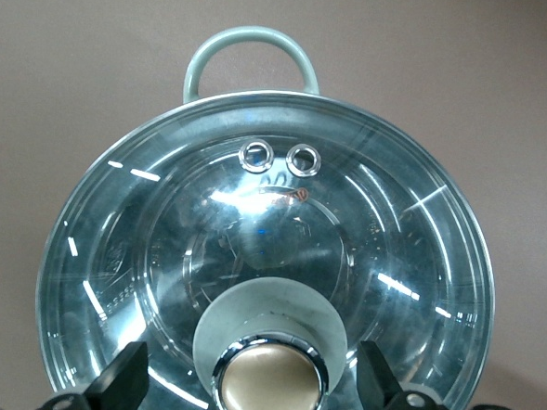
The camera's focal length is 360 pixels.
Can you see a knob?
=> Yep
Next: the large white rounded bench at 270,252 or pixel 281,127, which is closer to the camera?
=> The camera can't see the large white rounded bench from here.
between pixel 321,39 and pixel 205,327 which is further from camera
=> Pixel 321,39
